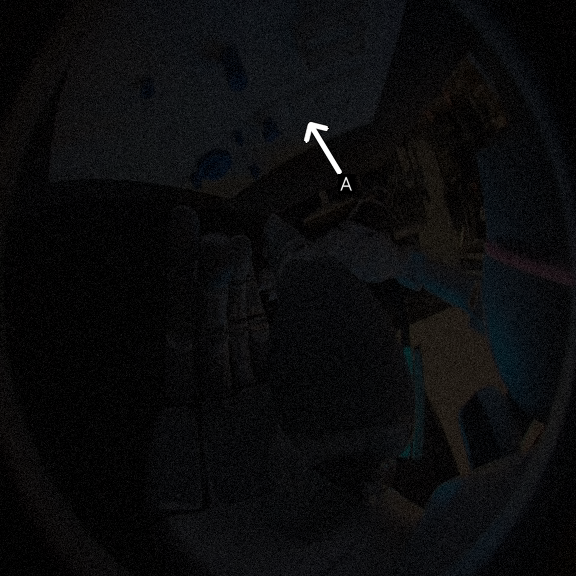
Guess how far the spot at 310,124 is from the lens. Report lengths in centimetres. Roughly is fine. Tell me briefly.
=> About 23 centimeters.
